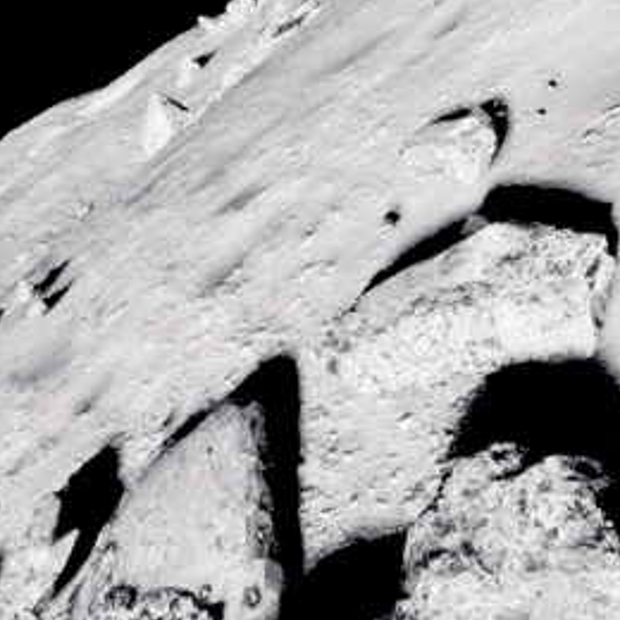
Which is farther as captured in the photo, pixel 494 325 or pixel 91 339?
pixel 91 339

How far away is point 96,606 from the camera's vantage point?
3.62 meters

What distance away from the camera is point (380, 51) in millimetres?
6932

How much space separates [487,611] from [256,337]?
2867 mm

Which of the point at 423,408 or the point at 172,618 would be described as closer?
the point at 172,618

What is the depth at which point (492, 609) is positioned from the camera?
2.22m

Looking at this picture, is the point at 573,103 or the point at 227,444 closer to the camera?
the point at 227,444

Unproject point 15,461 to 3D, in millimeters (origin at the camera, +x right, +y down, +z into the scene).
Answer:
(-2262, 1105, 6096)

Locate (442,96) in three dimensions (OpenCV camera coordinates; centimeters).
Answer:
(96, -157, 539)

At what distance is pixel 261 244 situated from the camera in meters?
5.72

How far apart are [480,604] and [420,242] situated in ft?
7.91

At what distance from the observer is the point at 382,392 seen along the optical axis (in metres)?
3.56

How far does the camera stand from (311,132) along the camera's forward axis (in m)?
6.65

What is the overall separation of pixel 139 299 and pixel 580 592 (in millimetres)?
5072

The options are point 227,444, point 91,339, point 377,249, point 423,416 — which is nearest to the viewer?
point 423,416

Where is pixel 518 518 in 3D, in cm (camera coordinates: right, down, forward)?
(60, 58, 235)

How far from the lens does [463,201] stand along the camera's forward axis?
4309 mm

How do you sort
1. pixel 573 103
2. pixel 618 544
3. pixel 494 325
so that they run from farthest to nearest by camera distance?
pixel 573 103 → pixel 494 325 → pixel 618 544

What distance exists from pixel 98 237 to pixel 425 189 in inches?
224

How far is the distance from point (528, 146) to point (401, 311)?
1.50 meters

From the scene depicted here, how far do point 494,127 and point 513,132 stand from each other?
0.68ft

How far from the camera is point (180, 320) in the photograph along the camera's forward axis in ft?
19.1

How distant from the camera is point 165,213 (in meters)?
7.79
